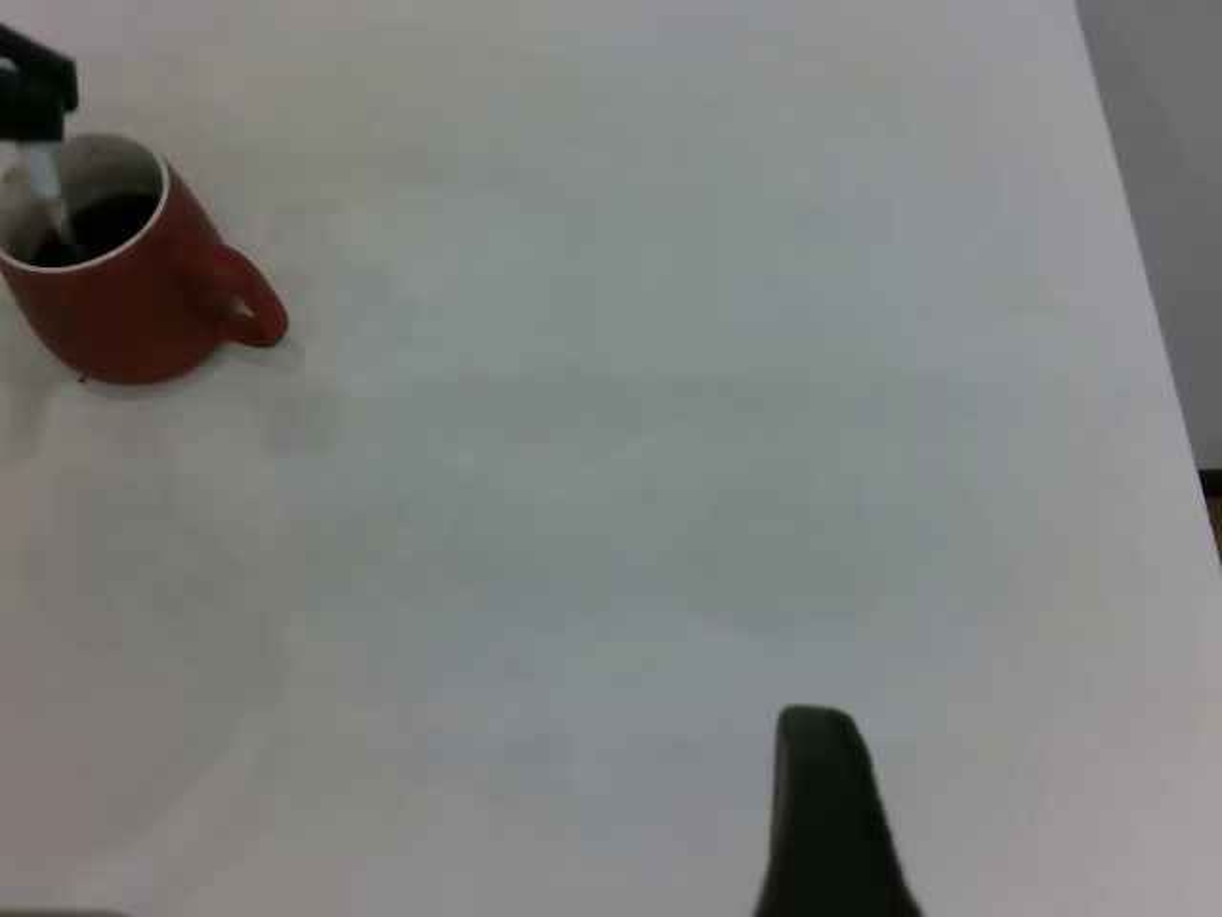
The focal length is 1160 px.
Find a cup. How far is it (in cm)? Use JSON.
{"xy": [125, 316], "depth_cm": 50.9}
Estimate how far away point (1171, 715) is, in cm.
47.8
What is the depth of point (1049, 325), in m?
0.569
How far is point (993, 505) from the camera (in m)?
0.523
